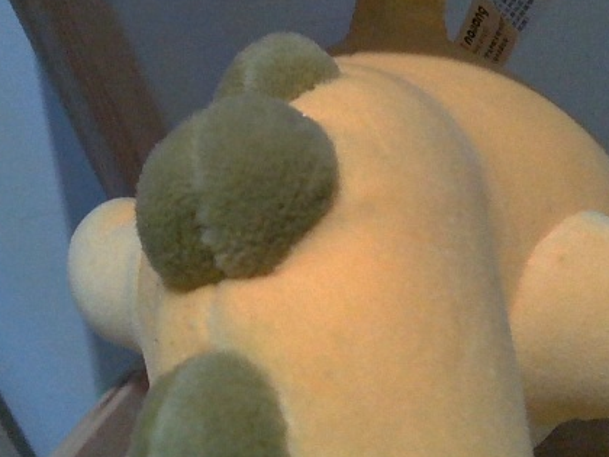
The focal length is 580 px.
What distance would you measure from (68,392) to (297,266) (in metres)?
0.532

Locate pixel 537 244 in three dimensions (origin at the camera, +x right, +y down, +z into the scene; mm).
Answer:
(43, 3, 109)

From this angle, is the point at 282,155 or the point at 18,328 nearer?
the point at 282,155

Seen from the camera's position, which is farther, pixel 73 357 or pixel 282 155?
pixel 73 357

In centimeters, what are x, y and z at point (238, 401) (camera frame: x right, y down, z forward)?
(-0.6, 1.6, 5.4)

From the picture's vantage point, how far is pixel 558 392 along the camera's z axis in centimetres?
10.8

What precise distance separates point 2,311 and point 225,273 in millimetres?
523

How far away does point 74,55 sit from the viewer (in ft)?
1.084

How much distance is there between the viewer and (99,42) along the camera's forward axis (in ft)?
1.158

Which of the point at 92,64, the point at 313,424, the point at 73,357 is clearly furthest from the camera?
the point at 73,357

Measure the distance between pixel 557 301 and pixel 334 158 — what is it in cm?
6.2

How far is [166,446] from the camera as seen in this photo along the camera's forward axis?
0.051 meters

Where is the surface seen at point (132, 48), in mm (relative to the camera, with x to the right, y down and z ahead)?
(-113, -119, 374)

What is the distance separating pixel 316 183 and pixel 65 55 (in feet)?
1.031

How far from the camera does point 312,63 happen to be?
0.077 metres

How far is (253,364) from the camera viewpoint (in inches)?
2.27

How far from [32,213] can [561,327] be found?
44.9 centimetres

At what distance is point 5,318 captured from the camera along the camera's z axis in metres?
0.508

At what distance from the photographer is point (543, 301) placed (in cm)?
10.5

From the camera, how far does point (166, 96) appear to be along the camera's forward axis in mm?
381

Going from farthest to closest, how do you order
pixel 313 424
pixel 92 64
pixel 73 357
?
pixel 73 357, pixel 92 64, pixel 313 424

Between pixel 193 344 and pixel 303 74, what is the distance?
0.038 m

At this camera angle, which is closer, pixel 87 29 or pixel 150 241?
pixel 150 241
